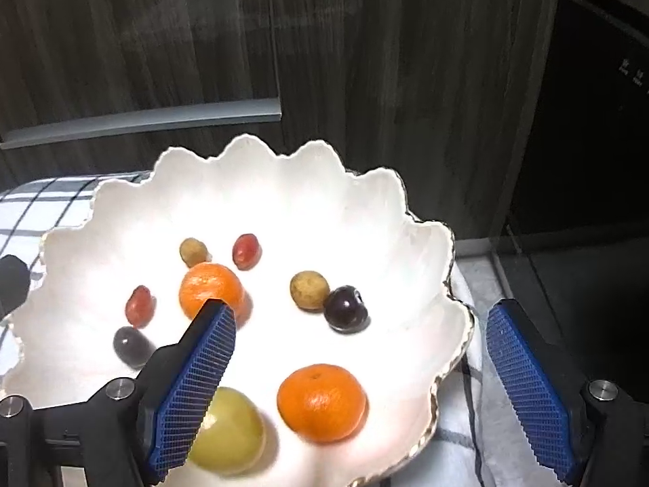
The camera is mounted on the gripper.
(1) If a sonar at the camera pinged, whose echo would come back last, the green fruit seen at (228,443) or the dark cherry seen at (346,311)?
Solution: the dark cherry
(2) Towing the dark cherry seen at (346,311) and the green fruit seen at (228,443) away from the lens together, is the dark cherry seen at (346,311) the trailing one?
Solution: no
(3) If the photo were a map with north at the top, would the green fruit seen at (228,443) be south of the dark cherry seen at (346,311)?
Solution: yes
